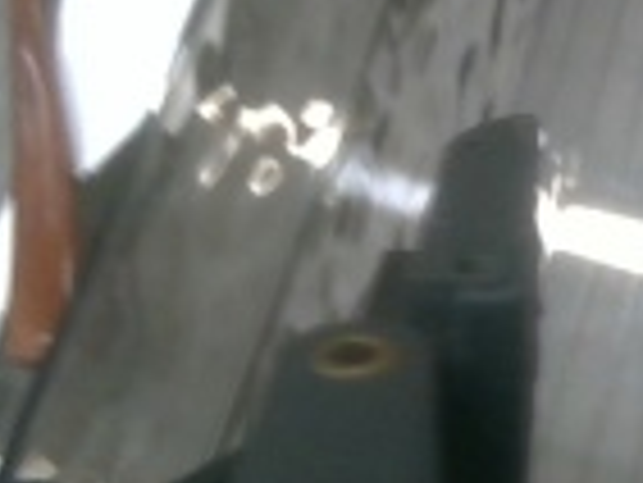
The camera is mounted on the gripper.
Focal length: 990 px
**Nearer to camera: the surface at (34,47), or the surface at (563,439)?**
the surface at (563,439)

**Let me know the depth of the surface at (25,426). Use cm.**
17.0cm

**From where the camera stands, is the surface at (111,357) or the surface at (535,107) closer?**
the surface at (111,357)

**What is the depth value of the surface at (608,298) in cm?**
21.0cm

**Given 12cm, is the surface at (617,88) nearer the camera than that? Write 1 for yes and 0 for no.**
0

**How much is the distance from the surface at (25,426) to the surface at (563,439) in cm?**
10.3cm

